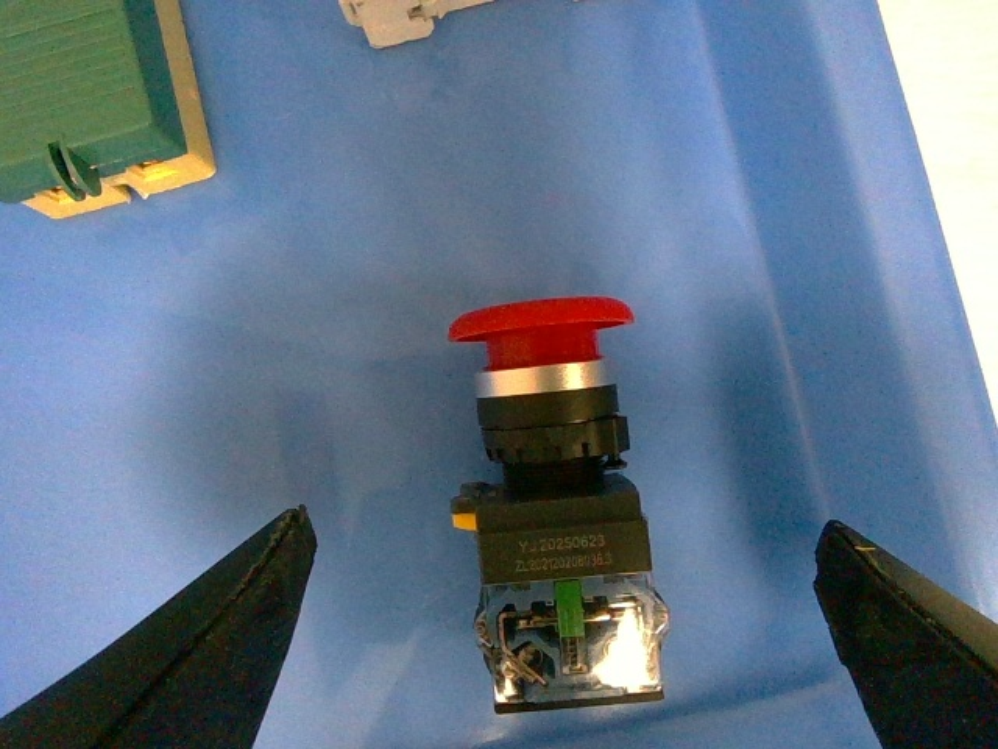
What is the green-and-cream block at pixel [94, 94]'s position relative to the fingertips, in the tool frame, in centimeters? Leave out the unit. Positive means right and down and forward.
Answer: (-9.1, -5.8, 6.0)
How much further along its pointing direction must the tool tip go to reach the level of the button at pixel [554, 517], in centimeters? Leave out the unit.
Answer: 0.8
Along the gripper's forward direction, how far do the fingertips have left to the blue tray at pixel [780, 234], in centimeters? Leave out the unit.
Answer: 5.8
Operator here: in the gripper camera, should I jog up or down to aim at the blue tray at pixel [780, 234]?
Answer: up
